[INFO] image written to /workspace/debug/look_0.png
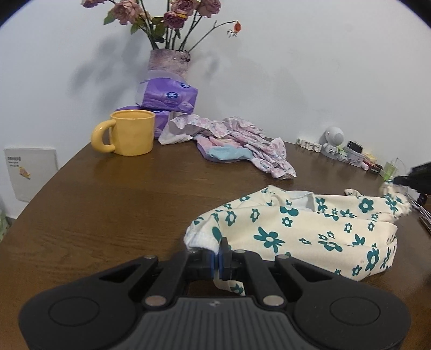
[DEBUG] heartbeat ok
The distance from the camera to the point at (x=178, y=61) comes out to 46.9 centimeters.
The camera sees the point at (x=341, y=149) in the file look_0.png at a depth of 75.4 centimeters.
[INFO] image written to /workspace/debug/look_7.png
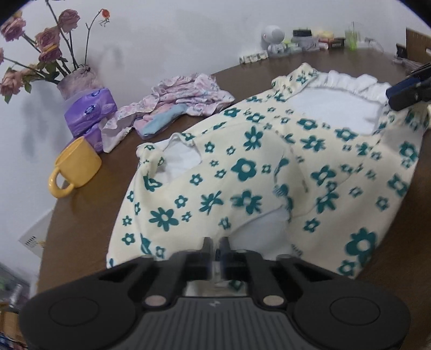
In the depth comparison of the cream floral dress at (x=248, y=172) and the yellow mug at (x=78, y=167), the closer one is the cream floral dress.
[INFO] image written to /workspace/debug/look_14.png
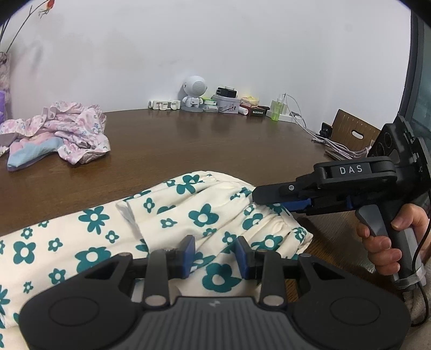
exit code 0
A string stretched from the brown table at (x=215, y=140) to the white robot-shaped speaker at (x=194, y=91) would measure 31.4 centimeters.
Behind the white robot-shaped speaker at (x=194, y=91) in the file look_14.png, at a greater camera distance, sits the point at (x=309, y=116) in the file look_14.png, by 61.4 centimeters.
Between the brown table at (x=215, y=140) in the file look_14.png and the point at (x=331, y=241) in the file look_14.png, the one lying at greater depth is the brown table at (x=215, y=140) in the file look_14.png.
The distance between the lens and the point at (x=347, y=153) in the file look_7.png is 19.0 centimeters.
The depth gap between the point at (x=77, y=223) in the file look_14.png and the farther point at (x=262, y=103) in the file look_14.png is 77.8 centimeters.
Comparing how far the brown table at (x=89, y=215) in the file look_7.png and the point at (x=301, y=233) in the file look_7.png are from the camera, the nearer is the point at (x=301, y=233) in the file look_7.png.
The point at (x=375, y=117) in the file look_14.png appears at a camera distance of 101.2 centimeters.
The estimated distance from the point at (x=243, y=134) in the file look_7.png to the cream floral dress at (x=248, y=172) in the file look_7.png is 6.2 centimeters.
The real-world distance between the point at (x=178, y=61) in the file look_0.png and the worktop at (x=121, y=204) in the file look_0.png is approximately 45.1 centimeters.
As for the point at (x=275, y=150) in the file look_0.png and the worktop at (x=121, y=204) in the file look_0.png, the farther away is the point at (x=275, y=150) in the file look_0.png.
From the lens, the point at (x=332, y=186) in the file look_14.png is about 14.9 centimeters away.
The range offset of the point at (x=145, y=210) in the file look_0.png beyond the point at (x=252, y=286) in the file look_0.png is 17.5 centimeters.
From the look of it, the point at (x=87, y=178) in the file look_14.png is 23.0 centimeters from the camera.
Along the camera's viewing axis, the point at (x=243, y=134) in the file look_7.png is 24.8 centimeters out.
